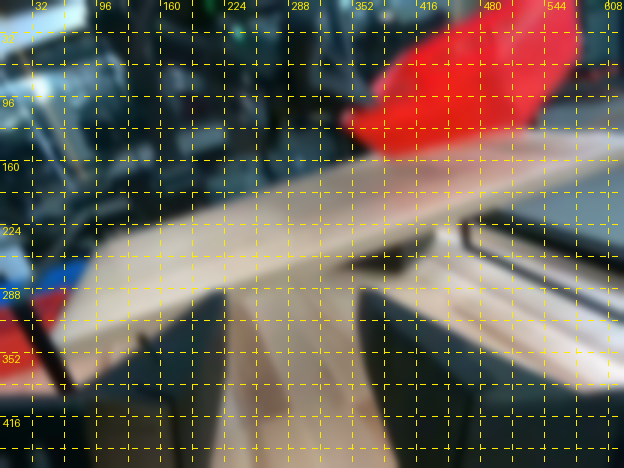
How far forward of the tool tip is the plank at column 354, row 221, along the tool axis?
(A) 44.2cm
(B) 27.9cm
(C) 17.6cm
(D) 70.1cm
(C)

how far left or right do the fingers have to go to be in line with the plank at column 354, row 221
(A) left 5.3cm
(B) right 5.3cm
(B)

